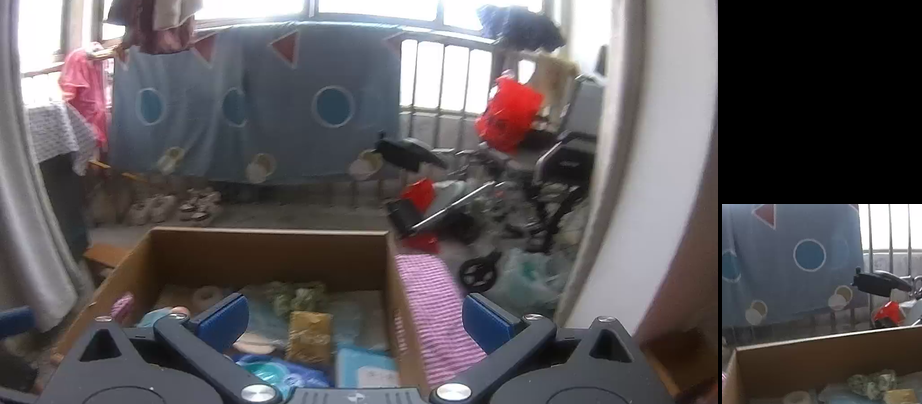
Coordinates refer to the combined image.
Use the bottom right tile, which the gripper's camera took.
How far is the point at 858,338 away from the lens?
0.447m

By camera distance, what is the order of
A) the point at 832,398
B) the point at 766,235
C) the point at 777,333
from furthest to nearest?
the point at 777,333 → the point at 766,235 → the point at 832,398

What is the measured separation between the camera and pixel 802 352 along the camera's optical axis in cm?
43.7

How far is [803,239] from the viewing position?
5.438 ft

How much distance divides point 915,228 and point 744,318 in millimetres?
1320

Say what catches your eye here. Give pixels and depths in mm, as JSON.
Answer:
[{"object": "blue blanket", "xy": [740, 262], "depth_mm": 1636}]

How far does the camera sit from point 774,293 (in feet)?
5.634

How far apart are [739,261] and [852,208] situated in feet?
2.553

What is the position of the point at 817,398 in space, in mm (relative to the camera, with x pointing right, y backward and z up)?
(-8, -429, -156)

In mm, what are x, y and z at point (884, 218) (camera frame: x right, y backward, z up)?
(409, -1727, 590)

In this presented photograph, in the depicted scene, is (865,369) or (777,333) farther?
(777,333)

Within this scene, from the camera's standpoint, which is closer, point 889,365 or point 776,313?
point 889,365

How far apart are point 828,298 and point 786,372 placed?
135.3 cm

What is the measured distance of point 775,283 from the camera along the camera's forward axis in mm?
1704

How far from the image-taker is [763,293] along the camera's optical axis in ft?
5.605

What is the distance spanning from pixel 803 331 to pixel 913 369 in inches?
55.92

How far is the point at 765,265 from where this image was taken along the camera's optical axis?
1666 millimetres

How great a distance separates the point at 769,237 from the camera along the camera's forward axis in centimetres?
162.5
